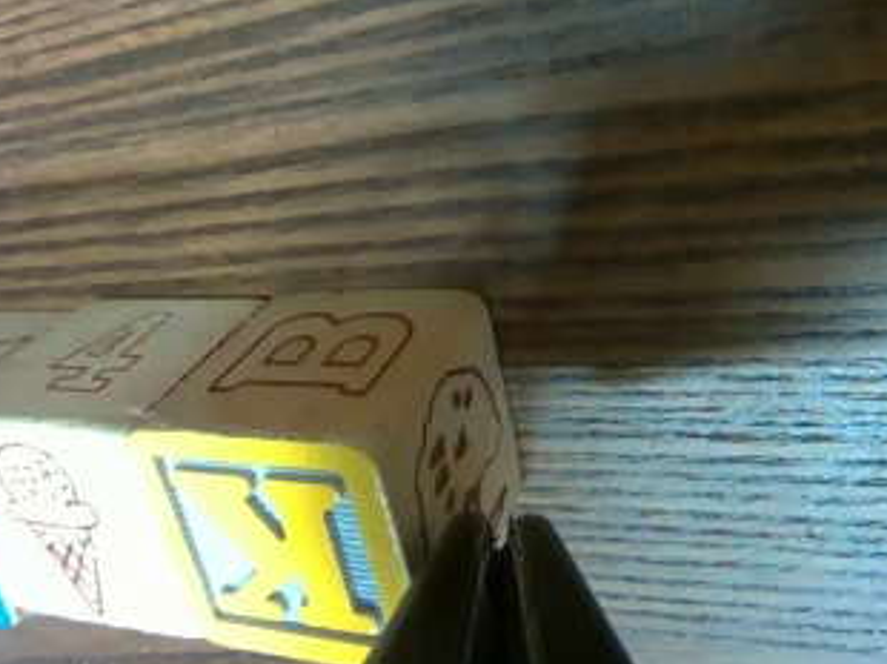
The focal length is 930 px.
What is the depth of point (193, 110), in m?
0.11
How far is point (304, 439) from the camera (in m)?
0.09
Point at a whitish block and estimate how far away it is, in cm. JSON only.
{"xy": [30, 439], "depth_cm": 9.7}
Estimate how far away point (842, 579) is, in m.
0.11
